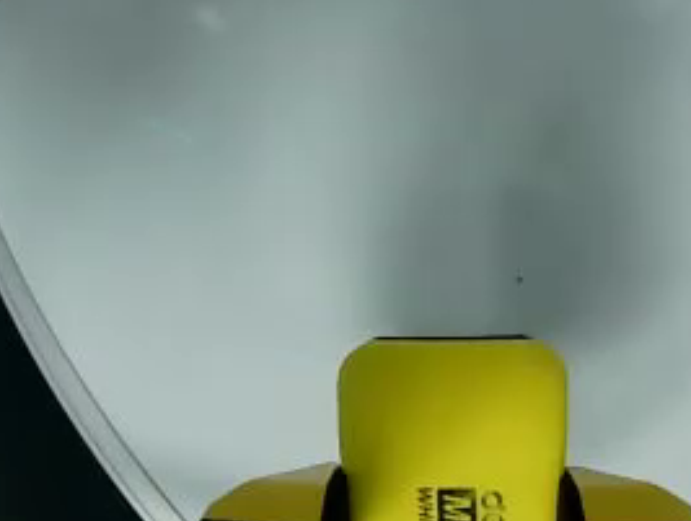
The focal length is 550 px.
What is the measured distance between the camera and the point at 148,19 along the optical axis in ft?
0.712

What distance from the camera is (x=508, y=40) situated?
184mm

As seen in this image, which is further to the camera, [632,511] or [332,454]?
[332,454]

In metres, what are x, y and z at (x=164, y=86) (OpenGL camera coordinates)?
(-0.078, 0.070, -0.212)

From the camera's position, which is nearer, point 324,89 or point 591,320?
point 591,320

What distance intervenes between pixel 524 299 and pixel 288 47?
13.0 cm

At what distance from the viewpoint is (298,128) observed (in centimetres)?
19.8

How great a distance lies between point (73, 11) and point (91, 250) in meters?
0.121

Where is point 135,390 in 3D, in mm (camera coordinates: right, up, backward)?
(-86, -51, -205)

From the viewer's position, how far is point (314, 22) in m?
0.200

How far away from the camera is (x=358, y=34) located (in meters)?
0.196

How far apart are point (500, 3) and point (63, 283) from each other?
0.699 feet

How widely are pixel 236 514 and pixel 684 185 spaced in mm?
177

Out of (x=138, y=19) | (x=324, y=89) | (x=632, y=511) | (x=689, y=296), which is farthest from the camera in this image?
(x=138, y=19)

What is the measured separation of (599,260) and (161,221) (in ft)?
0.538

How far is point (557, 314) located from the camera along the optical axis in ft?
0.574

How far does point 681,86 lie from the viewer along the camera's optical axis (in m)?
0.170

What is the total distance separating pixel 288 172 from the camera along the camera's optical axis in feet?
0.648

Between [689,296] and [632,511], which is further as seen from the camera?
[689,296]

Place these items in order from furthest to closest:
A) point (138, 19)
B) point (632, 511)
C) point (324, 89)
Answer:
point (138, 19) → point (324, 89) → point (632, 511)

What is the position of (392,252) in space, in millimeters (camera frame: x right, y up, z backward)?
(16, 3, -188)

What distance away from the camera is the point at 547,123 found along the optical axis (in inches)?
7.07

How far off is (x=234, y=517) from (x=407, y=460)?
0.118ft
